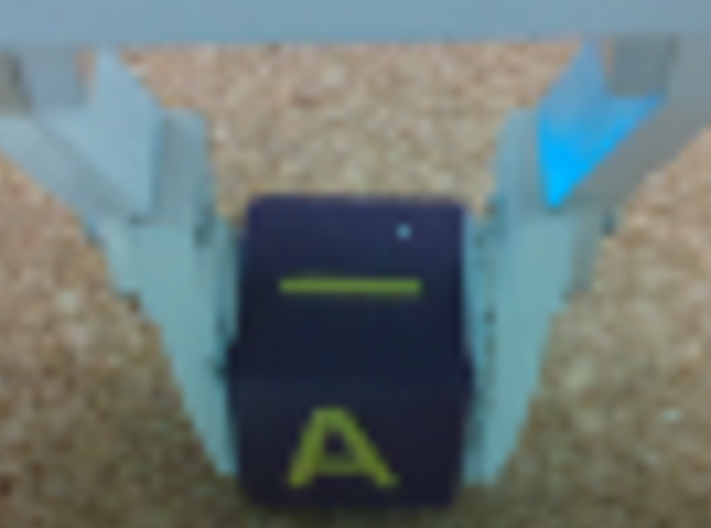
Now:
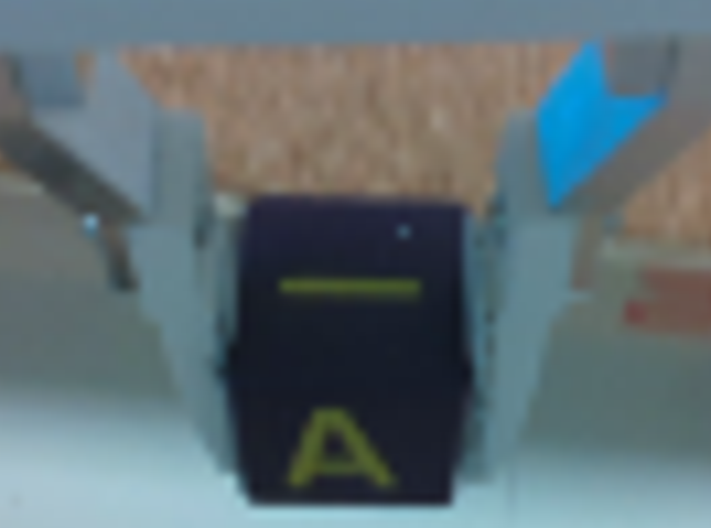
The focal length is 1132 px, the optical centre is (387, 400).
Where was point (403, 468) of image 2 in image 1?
moved
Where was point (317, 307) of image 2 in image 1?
moved
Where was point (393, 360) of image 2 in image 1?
moved
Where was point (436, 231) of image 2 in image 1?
moved
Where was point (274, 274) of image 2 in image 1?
moved
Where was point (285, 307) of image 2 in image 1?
moved
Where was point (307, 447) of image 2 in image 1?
moved
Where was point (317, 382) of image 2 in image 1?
moved
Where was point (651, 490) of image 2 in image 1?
out of view
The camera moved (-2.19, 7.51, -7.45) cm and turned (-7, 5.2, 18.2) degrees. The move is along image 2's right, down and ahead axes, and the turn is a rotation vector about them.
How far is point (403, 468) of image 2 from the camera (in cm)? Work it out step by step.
Same point in image 1: it moved, so can't triangulate
Estimated depth ≈ 18.8 cm
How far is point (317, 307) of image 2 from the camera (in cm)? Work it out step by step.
Same point in image 1: it moved, so can't triangulate
Estimated depth ≈ 16.9 cm
